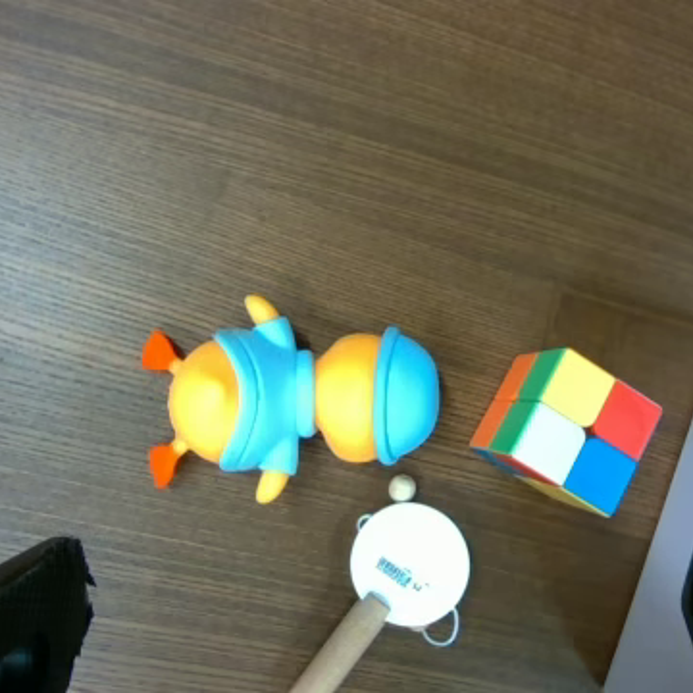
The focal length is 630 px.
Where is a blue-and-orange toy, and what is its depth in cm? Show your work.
Location: (255, 397)
Edges: (168, 404), (437, 388)
Size in pixels = √((437 - 168)² + (404 - 388)²) = 269 px
Actual size ≈ 9.9 cm
Distance from the camera = focal length × actual size / size in pixels = 630 × 9.9 / 269 = 23.2 cm
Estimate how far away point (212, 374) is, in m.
0.22
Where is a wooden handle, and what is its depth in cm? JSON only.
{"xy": [335, 661], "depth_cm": 25.3}
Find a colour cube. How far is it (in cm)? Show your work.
Location: (566, 430)
Edges: (498, 389), (635, 463)
Size in pixels = √((635 - 498)² + (463 - 389)²) = 156 px
Actual size ≈ 6.5 cm
Distance from the camera = focal length × actual size / size in pixels = 630 × 6.5 / 156 = 26.2 cm
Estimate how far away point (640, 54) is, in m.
0.32
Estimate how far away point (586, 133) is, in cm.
31.3
